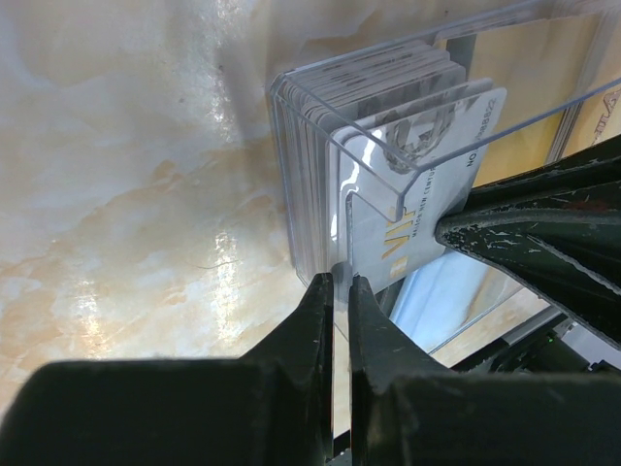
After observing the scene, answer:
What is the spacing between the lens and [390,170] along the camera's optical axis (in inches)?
4.79

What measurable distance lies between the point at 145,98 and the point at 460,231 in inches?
4.39

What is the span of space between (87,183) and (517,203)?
0.13m

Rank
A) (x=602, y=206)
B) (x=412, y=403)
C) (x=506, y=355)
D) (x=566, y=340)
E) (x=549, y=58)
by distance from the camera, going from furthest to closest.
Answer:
(x=566, y=340) → (x=506, y=355) → (x=549, y=58) → (x=602, y=206) → (x=412, y=403)

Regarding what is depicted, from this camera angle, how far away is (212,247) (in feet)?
0.50

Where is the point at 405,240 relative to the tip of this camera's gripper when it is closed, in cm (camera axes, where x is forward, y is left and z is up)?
(0.6, -2.5, 1.7)

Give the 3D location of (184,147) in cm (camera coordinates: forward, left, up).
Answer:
(12.4, 3.6, 2.5)

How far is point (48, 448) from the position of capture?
0.03 m

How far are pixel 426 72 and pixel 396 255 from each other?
6.8 cm

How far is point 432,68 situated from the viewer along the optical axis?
12.4cm

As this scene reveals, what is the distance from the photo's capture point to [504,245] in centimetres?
14.7

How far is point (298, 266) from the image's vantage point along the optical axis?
18.0 centimetres

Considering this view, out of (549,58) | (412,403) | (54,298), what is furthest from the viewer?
(549,58)

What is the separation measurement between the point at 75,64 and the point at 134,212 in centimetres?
4.4

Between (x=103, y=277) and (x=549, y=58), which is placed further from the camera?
(x=549, y=58)

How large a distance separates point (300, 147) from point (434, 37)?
6.8 cm

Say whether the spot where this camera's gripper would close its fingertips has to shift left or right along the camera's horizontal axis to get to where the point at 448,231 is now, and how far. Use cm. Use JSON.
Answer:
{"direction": "right", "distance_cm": 4.2}

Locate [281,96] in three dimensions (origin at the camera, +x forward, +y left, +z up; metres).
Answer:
(0.124, 0.008, 0.040)

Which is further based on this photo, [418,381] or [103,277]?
[103,277]

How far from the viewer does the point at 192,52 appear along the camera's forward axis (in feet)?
0.36

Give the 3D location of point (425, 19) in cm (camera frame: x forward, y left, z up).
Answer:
(14.3, -4.0, 7.4)

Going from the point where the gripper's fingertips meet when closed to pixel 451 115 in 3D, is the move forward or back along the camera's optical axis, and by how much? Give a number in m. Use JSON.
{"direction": "back", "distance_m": 0.029}

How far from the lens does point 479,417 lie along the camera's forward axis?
0.099 ft

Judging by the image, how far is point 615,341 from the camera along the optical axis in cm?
13.3

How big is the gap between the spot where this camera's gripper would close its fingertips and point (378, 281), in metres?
0.02

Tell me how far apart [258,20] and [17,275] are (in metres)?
0.10

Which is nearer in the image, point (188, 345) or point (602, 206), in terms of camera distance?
point (602, 206)
